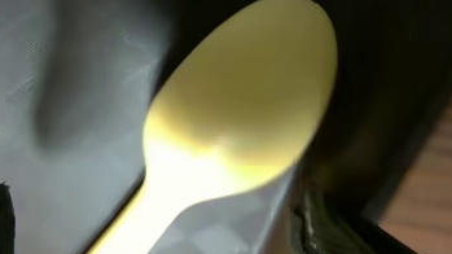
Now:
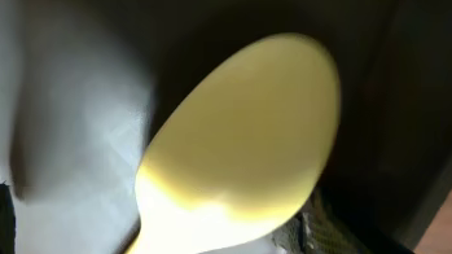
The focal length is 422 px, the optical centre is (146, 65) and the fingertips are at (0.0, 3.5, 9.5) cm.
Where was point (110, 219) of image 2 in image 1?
[114, 172]
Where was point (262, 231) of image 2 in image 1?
[258, 181]
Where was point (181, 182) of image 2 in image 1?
[186, 130]
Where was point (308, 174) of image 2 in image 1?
[304, 128]
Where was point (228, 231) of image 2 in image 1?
[226, 181]
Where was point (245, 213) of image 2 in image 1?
[243, 164]
